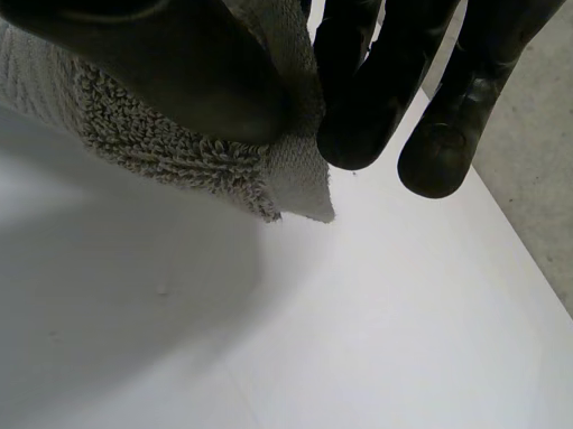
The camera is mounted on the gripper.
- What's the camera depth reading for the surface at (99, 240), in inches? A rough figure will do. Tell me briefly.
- 7 in from the camera.
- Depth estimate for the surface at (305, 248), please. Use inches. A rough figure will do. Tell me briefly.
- Its depth is about 10 in.
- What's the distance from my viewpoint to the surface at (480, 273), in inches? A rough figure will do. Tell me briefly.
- The surface at (480, 273) sits about 17 in away.
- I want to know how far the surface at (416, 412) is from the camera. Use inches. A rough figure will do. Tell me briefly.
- Looks like 10 in.
